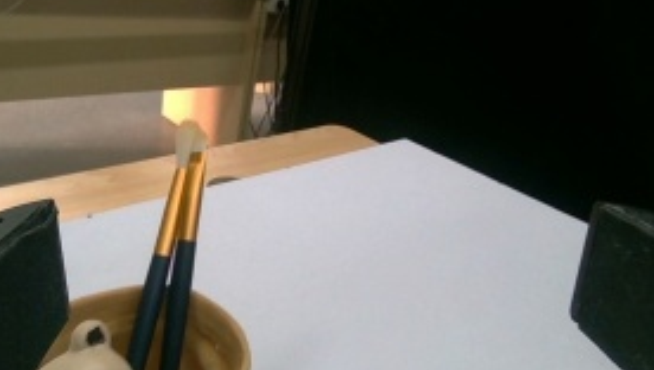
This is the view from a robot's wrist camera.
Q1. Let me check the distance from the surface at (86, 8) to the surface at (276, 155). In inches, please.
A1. 44.5 in

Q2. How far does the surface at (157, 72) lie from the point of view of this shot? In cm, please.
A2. 163.8 cm

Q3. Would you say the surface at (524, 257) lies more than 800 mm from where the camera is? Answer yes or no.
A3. no

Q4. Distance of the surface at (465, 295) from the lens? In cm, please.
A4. 37.0 cm

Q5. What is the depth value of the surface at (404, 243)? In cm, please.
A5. 41.5 cm

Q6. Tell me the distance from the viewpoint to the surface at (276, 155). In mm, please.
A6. 556 mm

